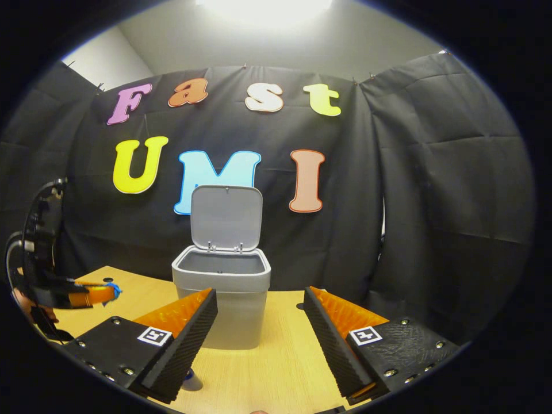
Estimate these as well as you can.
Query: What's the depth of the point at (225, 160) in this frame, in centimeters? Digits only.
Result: 70.0
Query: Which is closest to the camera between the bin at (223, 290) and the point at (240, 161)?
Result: bin at (223, 290)
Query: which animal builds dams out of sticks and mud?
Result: a beaver
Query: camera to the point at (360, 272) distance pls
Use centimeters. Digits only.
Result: 73.1
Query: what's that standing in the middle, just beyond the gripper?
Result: it's a grey bin with its lid flipped up.
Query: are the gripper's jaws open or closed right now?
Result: the gripper is open, with a wide gap between its jaws.
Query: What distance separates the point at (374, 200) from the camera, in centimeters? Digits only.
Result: 70.7
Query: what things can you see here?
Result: a grey bin, colourful letters, black cloth, a wooden table, gripper jaws
